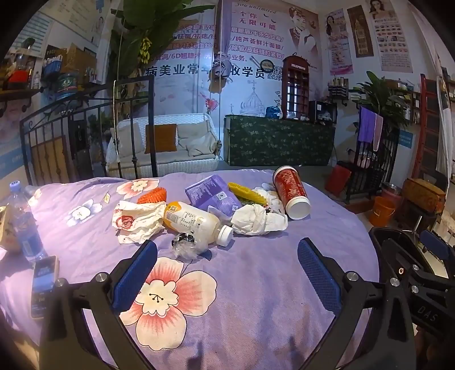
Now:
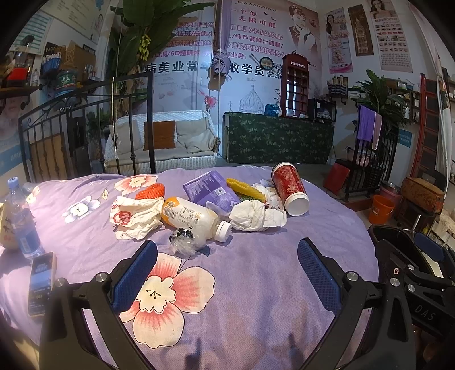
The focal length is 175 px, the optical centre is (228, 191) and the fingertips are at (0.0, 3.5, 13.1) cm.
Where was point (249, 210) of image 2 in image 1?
[251, 214]
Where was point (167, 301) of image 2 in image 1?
[169, 305]
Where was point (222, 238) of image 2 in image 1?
[224, 242]
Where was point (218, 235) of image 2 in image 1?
[220, 240]
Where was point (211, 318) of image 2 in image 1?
[213, 321]
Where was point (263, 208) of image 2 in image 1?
[264, 212]
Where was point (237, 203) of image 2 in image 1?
[239, 207]
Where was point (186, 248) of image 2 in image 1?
[188, 252]
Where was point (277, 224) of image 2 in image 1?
[279, 228]
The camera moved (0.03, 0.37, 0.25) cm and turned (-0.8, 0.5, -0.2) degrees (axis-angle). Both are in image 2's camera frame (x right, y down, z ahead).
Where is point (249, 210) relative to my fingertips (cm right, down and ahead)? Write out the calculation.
In image 1: (251, 214)
Lens distortion: small
Corrected for the turn = (251, 214) rotated by (0.8, -0.5, 0.2) degrees = (249, 212)
Disparity in y = 212 - 210 = 2 px, too small to triangulate
Depth ~ 35.1 cm
Right of the camera = (x - centre x) * depth / focal length = (249 - 228) * 35.1 / 175 = 4.2 cm
Down from the camera = (y - centre y) * depth / focal length = (210 - 191) * 35.1 / 175 = 3.8 cm
Offset = (right, down, depth) - fingertips = (4.2, 3.8, 35.1) - (0.0, 3.5, 13.1) = (4.2, 0.3, 22.0) cm
Between the fingers? no
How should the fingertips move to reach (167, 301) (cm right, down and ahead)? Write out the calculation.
In image 1: (169, 305)
Lens distortion: too large to triangulate
Depth ~ 19.2 cm
Right of the camera ~ -8.3 cm
Down from the camera ~ 14.9 cm
Offset = (right, down, depth) - fingertips = (-8.3, 14.9, 19.2) - (0.0, 3.5, 13.1) = (-8.3, 11.4, 6.1) cm
Between the fingers? no
